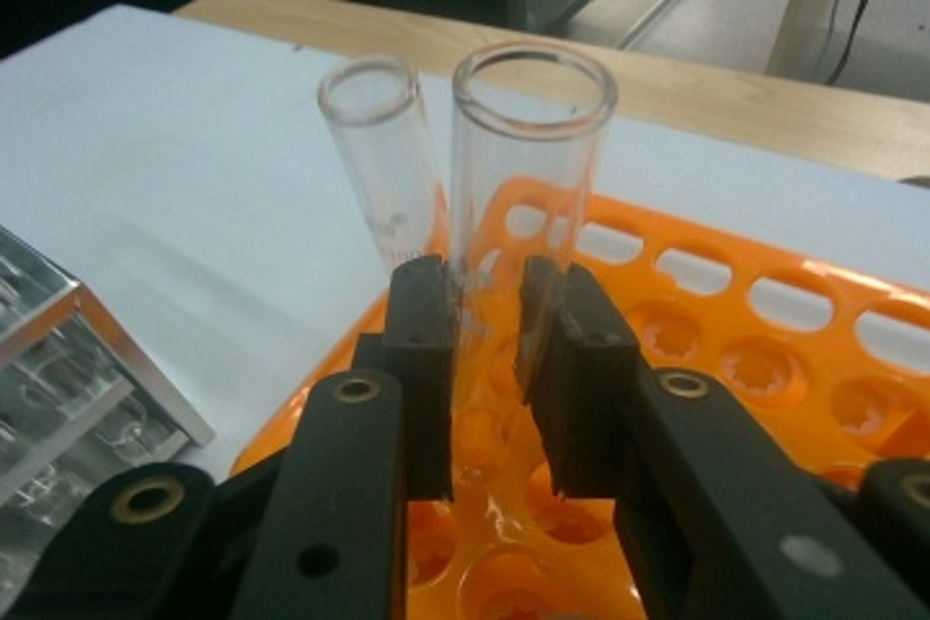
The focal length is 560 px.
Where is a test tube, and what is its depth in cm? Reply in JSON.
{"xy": [368, 94], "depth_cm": 8.2}
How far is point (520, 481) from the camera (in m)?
0.110
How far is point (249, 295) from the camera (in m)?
0.219
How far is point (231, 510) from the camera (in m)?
0.065
